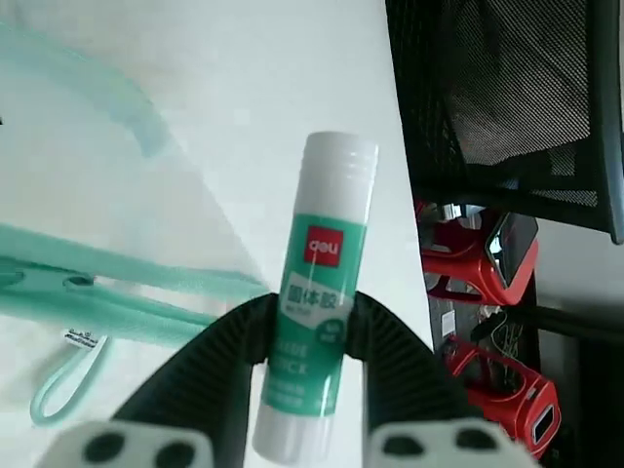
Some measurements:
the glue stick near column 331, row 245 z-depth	13.0 cm
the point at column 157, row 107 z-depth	32.4 cm
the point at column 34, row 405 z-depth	29.4 cm
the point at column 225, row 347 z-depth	10.4 cm
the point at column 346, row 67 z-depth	45.6 cm
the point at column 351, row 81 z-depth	46.3 cm
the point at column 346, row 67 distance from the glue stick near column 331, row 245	37.1 cm
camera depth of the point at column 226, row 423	8.1 cm
